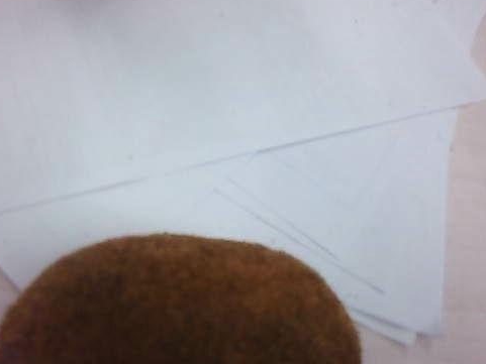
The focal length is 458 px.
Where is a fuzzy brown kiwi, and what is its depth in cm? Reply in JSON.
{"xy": [171, 335], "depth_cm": 8.0}
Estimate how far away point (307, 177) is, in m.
0.16
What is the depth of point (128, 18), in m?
0.18
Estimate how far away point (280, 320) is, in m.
0.08
